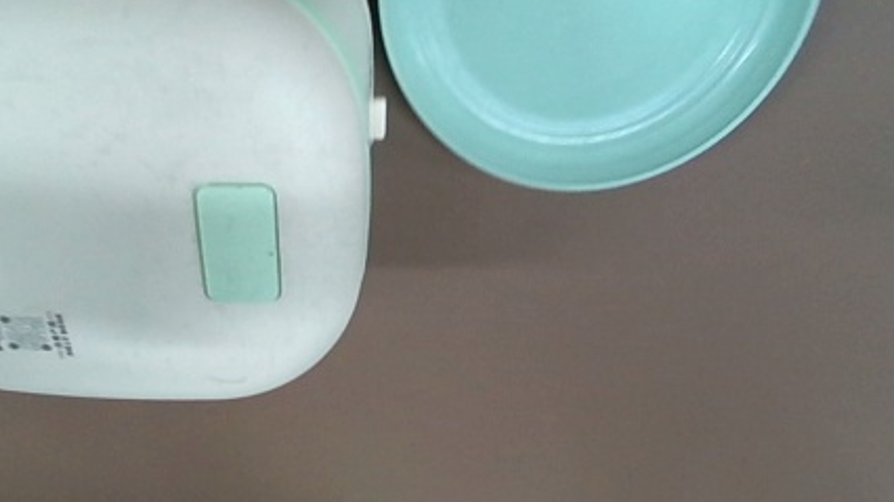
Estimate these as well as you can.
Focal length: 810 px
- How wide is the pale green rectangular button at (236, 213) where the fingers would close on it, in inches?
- Approximately 1.0 in.
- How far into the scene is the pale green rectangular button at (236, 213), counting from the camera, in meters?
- That's 0.256 m.
